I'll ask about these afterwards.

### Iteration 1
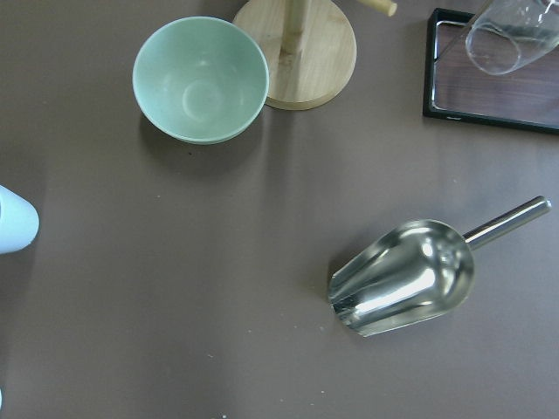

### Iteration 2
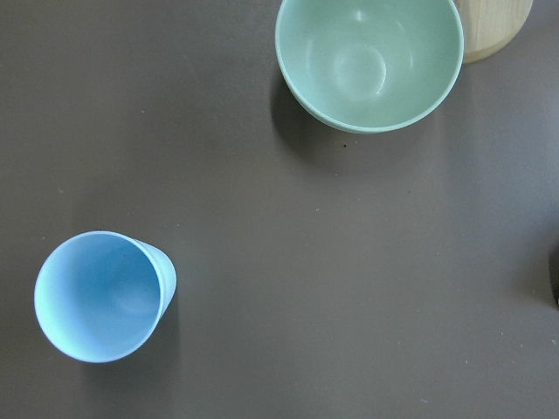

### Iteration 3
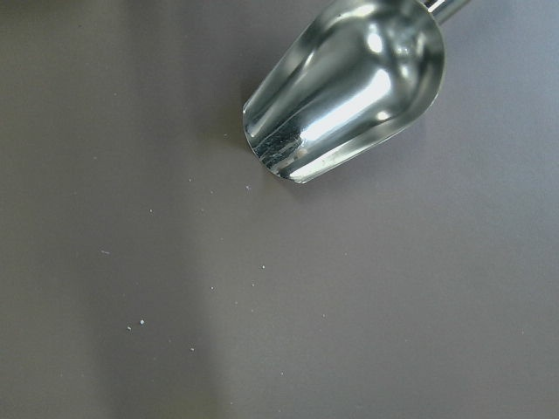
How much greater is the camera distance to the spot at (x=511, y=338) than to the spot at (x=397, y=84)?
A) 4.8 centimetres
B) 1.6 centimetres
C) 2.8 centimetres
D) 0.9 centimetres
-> A
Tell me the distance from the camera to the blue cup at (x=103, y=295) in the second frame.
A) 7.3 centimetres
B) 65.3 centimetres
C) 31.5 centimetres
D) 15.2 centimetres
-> C
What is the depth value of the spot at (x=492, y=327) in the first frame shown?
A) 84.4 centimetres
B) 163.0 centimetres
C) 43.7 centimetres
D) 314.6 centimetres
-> C
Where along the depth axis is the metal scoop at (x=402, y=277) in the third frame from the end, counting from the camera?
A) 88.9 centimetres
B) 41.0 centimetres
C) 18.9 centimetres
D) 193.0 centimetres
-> B
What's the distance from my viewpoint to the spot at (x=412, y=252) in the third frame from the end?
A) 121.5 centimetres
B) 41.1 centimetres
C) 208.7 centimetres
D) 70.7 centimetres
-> B
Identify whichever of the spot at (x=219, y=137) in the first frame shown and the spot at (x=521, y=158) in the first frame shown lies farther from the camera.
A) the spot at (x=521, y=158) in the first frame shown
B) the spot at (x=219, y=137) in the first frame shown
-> A
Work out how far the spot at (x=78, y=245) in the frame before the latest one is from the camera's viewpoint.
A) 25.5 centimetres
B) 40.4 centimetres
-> A
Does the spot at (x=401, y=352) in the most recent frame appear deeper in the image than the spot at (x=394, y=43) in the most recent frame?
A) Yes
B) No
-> A
